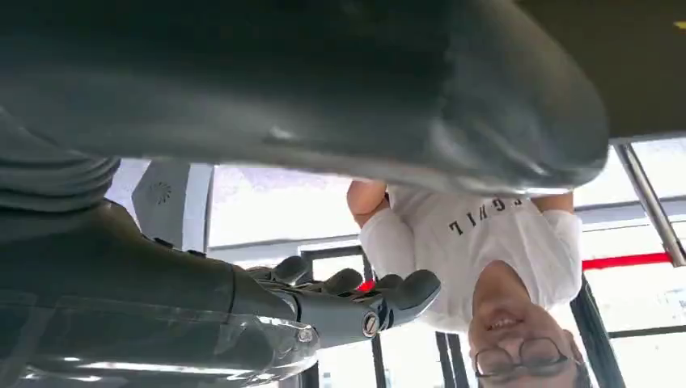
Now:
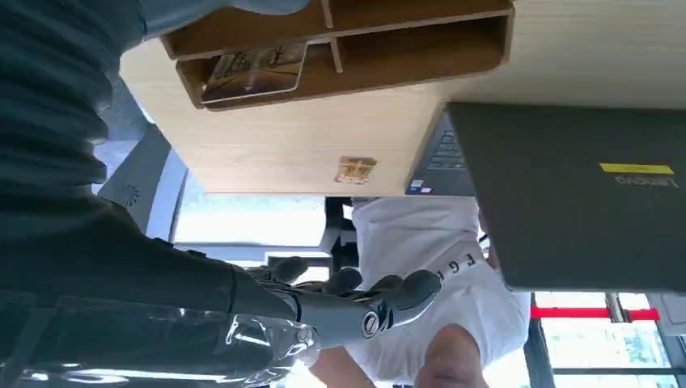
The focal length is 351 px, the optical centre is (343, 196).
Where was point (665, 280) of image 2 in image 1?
out of view
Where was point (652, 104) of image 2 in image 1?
out of view
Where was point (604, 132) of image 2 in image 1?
out of view
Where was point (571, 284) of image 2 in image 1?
[666, 130]
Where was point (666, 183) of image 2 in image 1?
out of view
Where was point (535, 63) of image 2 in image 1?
out of view
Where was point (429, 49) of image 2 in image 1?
out of view
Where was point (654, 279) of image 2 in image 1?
out of view
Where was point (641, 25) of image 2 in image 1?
out of view
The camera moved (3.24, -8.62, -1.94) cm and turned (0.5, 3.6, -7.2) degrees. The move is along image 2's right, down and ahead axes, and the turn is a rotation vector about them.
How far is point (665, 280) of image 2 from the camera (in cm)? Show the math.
In image 1: out of view, so can't triangulate
Depth ~ 28.1 cm
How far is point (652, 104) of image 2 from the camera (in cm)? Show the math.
In image 1: out of view, so can't triangulate
Depth ~ 43.1 cm
